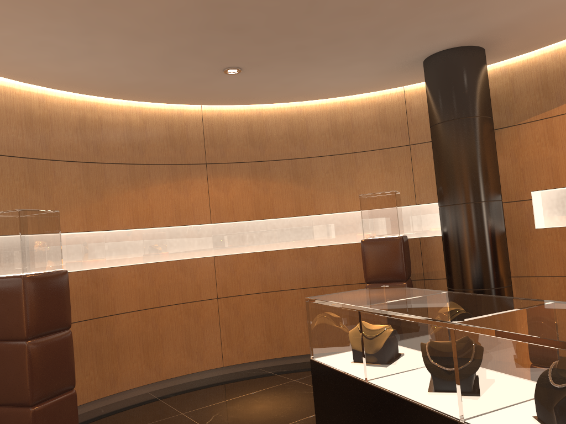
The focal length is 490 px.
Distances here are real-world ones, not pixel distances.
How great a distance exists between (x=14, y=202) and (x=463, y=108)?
14.4 ft

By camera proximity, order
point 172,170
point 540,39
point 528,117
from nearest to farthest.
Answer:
point 540,39 → point 528,117 → point 172,170

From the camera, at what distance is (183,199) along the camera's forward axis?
5916mm

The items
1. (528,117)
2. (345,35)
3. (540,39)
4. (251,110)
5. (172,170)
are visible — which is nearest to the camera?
(345,35)

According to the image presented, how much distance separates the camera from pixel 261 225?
6.22m

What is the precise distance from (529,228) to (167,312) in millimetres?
4150

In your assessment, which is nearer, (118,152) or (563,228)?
(563,228)

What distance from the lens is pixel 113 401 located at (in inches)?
207

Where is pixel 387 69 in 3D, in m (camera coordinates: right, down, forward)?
(1.13, -1.54, 5.29)

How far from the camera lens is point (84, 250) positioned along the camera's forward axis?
5154 mm

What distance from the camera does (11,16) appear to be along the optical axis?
134 inches

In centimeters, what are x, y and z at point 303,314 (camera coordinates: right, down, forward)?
(26, 131, 621)

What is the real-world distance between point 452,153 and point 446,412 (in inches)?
133

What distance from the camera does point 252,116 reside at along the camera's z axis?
6292 millimetres

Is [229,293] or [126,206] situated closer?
[126,206]

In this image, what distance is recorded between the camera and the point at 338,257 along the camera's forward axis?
624 cm

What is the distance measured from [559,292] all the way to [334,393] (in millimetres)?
3530

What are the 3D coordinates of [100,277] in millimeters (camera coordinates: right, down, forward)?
(-1955, 701, 5245)

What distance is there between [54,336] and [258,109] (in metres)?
3.67

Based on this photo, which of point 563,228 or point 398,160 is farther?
point 398,160

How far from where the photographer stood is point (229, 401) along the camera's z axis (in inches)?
195

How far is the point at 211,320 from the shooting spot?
234 inches

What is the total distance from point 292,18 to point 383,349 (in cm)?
270
